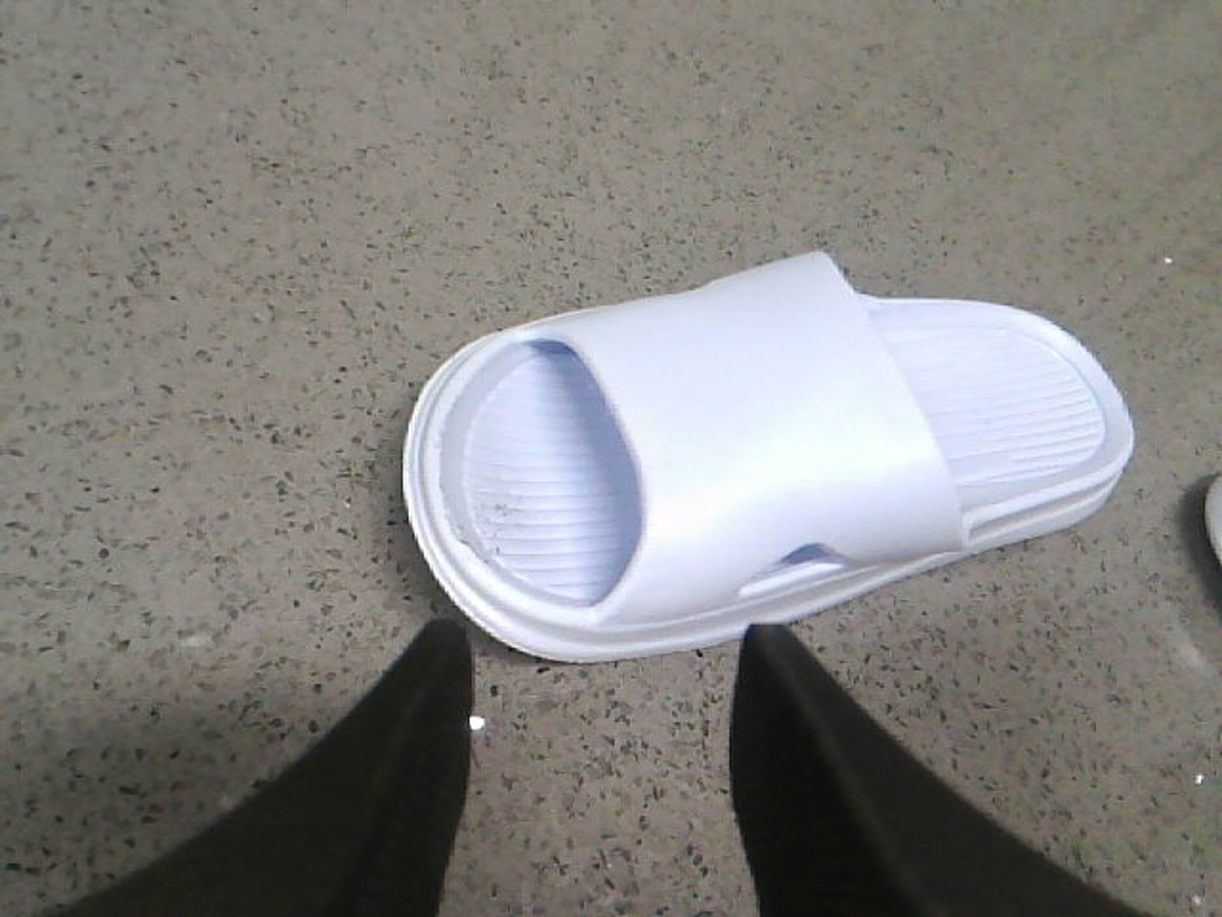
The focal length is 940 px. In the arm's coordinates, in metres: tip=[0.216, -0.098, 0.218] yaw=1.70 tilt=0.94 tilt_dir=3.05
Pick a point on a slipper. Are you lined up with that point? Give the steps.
Slipper: at (663, 472)
Where the gripper would land, going straight down: (444, 823)
Gap right in the picture ≈ 0.034 m
Gap up in the picture ≈ 0.070 m
Picture right, in the arm's axes = (cos(yaw), sin(yaw)) = (cos(1.70), sin(1.70)) = (-0.129, 0.992)
Picture up, in the arm's axes = (-sin(yaw), cos(yaw)) = (-0.992, -0.129)
Move = gap right × picture right + gap up × picture up = 0.034 × (-0.129, 0.992) + 0.070 × (-0.992, -0.129) = (-0.074, 0.025) m
Target = tip + move = (0.216, -0.098) + (-0.074, 0.025) = (0.142, -0.073) m
Distance to move = √((-0.074)² + 0.025²) = 0.078 m
Lined up (within 0.02 m)? 0.078 ≥ 0.02, so no
